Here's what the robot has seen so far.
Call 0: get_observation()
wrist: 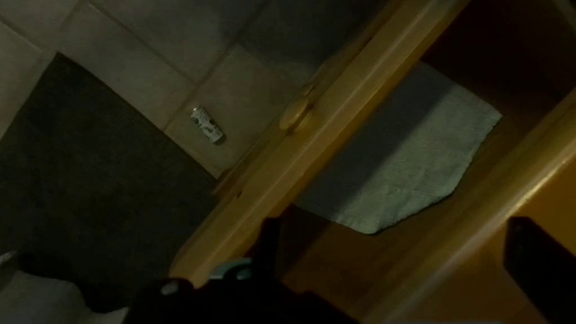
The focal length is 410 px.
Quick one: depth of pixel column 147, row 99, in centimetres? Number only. 111
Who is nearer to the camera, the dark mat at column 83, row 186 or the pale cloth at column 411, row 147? pale cloth
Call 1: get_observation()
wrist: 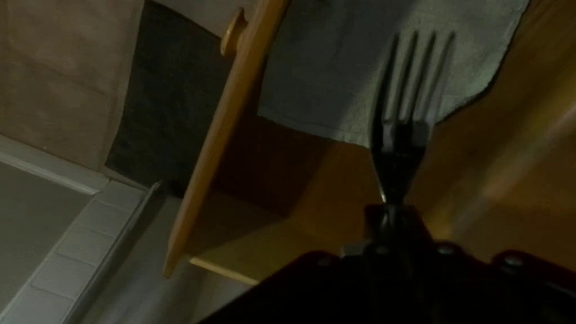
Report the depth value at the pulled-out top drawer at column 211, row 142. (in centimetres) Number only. 37
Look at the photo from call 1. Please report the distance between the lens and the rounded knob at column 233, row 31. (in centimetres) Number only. 36
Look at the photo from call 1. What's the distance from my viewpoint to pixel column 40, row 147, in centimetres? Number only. 144
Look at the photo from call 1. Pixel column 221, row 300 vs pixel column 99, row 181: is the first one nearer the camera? Yes.
